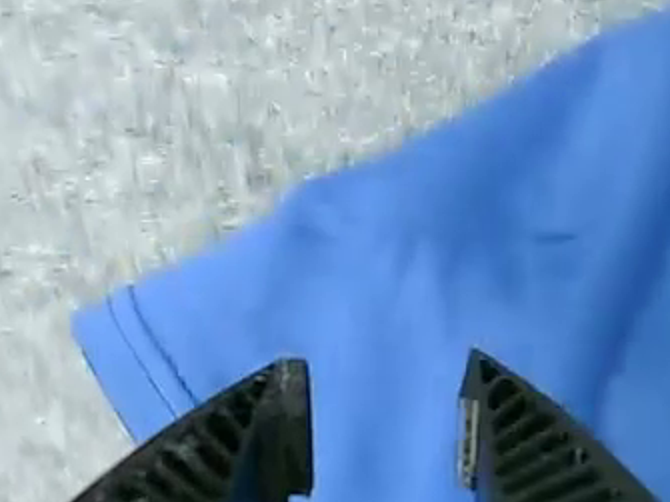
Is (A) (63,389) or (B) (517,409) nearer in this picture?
(B) (517,409)

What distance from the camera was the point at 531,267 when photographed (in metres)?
0.232

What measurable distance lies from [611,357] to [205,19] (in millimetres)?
139

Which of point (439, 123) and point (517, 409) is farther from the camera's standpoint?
point (439, 123)

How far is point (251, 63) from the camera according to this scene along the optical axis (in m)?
0.244

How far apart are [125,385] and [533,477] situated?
0.487 feet

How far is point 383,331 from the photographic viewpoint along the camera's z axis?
0.232 m

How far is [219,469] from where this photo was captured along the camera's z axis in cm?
10.9

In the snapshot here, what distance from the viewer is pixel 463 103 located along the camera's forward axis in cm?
24.1

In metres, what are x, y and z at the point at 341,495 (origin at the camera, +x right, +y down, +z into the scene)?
(0.002, 0.060, 0.225)

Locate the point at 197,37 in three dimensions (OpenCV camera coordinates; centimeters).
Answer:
(-3.7, -5.8, 24.5)

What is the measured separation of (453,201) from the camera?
23.6cm

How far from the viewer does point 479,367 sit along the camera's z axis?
0.430ft

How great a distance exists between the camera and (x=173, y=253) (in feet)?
0.774

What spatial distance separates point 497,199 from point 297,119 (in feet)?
0.186

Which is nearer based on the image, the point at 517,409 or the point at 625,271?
the point at 517,409

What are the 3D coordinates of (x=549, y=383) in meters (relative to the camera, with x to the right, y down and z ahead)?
(0.054, 0.033, 0.227)

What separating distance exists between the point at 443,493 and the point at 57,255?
0.377 feet

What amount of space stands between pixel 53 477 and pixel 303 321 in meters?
0.072

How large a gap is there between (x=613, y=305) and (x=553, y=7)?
0.082m

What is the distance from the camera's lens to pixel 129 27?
0.246 meters
